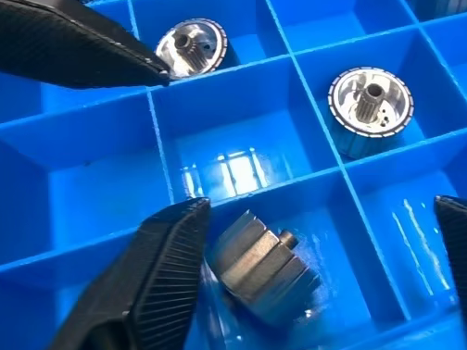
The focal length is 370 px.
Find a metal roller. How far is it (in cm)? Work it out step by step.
Position in the image: (263, 266)
Edge pixels: (238, 299), (299, 239)
Span in pixels = √((299 − 238)² + (299 − 239)²) = 86 px
Actual span ≈ 2.8 cm
Depth = focal length × actual span / span in pixels = 370 × 2.8 / 86 = 12.0 cm
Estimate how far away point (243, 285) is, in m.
0.11
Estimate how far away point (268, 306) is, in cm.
11.4
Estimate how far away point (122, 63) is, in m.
0.10
